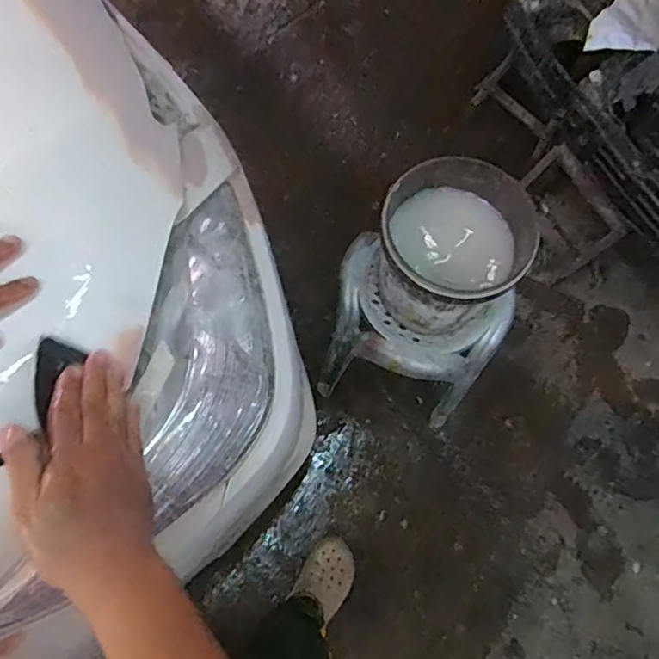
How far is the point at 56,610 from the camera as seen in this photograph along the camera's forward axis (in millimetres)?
507

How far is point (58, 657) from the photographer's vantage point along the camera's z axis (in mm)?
574

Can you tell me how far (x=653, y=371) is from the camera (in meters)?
1.540

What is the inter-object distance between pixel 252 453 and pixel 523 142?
1.338m

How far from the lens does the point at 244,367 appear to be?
598 millimetres

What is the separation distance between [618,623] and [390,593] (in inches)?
22.74

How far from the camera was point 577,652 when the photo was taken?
1318 millimetres

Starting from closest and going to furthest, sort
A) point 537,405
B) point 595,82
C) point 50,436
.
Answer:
1. point 50,436
2. point 595,82
3. point 537,405

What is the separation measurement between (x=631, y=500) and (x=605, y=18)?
3.749 ft

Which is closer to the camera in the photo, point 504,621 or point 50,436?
point 50,436

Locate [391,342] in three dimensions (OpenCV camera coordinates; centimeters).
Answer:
(11.2, 2.4, 103.9)

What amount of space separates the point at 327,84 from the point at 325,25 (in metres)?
0.215

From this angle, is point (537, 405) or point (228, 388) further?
point (537, 405)

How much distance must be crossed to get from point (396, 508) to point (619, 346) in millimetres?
761

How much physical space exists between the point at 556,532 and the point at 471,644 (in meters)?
0.328

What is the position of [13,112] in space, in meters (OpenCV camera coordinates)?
(-0.296, -0.203, 0.533)

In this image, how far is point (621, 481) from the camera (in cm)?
144.1

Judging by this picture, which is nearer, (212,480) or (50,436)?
(50,436)

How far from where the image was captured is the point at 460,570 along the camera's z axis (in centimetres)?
136.3

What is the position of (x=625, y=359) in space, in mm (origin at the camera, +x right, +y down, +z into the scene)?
(806, 81, 1552)

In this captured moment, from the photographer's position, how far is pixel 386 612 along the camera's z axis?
4.369ft

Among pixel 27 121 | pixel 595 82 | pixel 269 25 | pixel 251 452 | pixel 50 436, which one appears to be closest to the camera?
pixel 50 436

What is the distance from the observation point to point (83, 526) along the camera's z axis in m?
0.375
